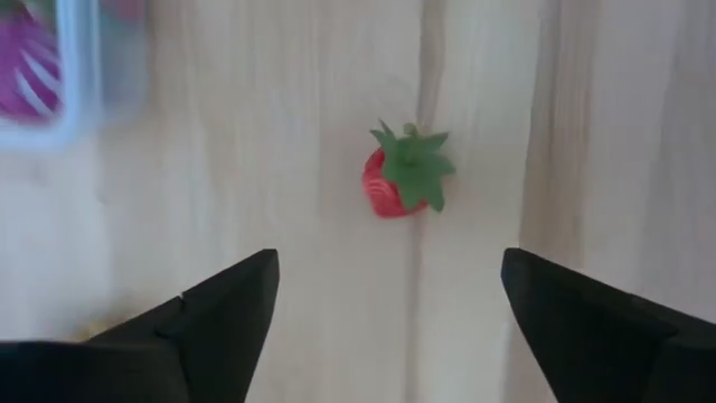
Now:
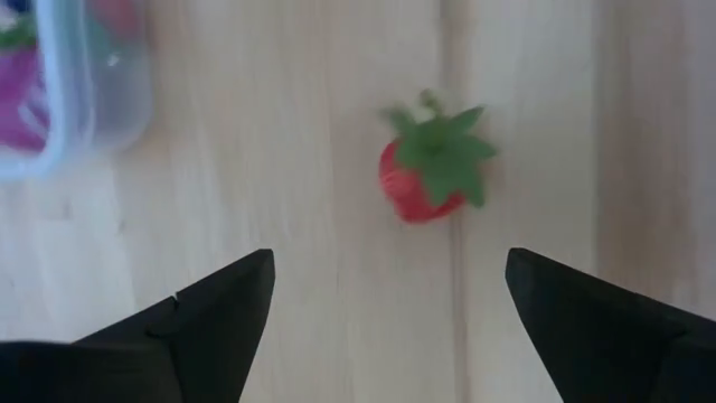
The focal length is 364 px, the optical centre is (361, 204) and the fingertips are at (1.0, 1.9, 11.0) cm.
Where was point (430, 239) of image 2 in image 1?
[396, 231]
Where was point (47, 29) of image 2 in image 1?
[67, 20]
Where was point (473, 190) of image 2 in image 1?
[437, 199]
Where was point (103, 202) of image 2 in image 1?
[87, 175]
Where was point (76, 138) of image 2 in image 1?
[84, 117]
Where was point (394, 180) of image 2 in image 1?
[377, 186]
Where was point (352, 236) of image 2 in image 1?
[331, 226]
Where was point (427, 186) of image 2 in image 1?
[402, 192]
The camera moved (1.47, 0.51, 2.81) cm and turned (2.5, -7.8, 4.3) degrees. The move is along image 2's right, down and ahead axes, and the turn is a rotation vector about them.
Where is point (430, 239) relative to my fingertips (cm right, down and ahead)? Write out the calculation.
In image 1: (396, 231)
Lens distortion: small
Without the rotation = (396, 231) rotated by (-2.5, 7.8, -4.3) degrees = (450, 243)
Parallax in x = 450 - 430 = 20 px
Pixels from centre = 450 - 361 = 89 px
Depth = (focal length * move right - pixels from centre * move ahead) / parallax = (364 * 1.47 - 89 * 2.81) / 20 = (535.08 - 250.09) / 20 = 284.99 / 20 = 14.2 cm
Right of the camera = (x - centre x) * depth / focal length = (430 - 361) * 14.2 / 364 = 2.7 cm
Down from the camera = (y - centre y) * depth / focal length = (239 - 204) * 14.2 / 364 = 1.4 cm
Offset = (right, down, depth) - fingertips = (2.7, 1.4, 14.2) - (1.0, 1.9, 11.0) = (1.7, -0.5, 3.2) cm
Between the fingers? no
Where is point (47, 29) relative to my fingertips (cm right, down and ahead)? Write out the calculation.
In image 1: (67, 20)
Lens distortion: small
Without the rotation = (67, 20) rotated by (-2.5, 7.8, -4.3) degrees = (135, 73)
Parallax in x = 135 - 47 = 88 px
Pixels from centre = 135 - 361 = -226 px
Depth = (focal length * move right - pixels from centre * move ahead) / parallax = (364 * 1.47 - (-226) * 2.81) / 88 = (535.08 - (-635.06)) / 88 = 1170.14 / 88 = 13.3 cm
Right of the camera ~ -11.6 cm
Down from the camera ~ -6.5 cm
Offset = (right, down, depth) - fingertips = (-11.6, -6.5, 13.3) - (1.0, 1.9, 11.0) = (-12.6, -8.4, 2.3) cm
Between the fingers? no
